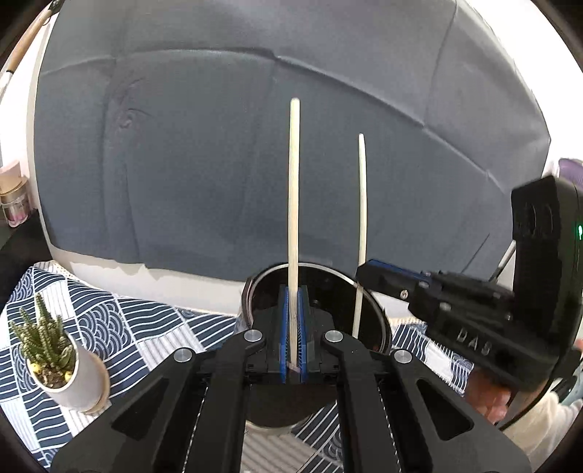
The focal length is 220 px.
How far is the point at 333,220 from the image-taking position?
0.30 metres

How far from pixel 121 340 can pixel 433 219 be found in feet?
1.62

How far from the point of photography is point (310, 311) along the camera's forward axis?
0.312ft

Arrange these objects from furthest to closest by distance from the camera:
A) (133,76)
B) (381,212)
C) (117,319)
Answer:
(381,212) > (117,319) > (133,76)

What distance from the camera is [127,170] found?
0.21 meters

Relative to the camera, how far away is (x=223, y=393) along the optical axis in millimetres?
51

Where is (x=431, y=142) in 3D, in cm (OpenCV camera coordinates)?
(19.9, -13.3, 25.1)

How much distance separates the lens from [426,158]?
265 millimetres

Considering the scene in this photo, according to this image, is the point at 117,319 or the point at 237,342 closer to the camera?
the point at 237,342

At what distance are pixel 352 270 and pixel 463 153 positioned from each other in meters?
0.28

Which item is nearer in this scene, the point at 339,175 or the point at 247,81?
the point at 247,81

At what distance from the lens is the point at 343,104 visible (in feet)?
0.71

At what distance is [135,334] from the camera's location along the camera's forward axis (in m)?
0.20

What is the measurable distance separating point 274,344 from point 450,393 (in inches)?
2.58

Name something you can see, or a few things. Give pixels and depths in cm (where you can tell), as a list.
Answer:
- blue-and-white wave-patterned cloth (120, 328): 20.1 cm
- small cactus (44, 335)
- grey sheet (219, 164): 23.5 cm

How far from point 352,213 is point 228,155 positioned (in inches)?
7.02

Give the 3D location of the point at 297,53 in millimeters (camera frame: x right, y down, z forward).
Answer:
(8, -191, 176)

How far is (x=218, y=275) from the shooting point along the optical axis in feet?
1.07
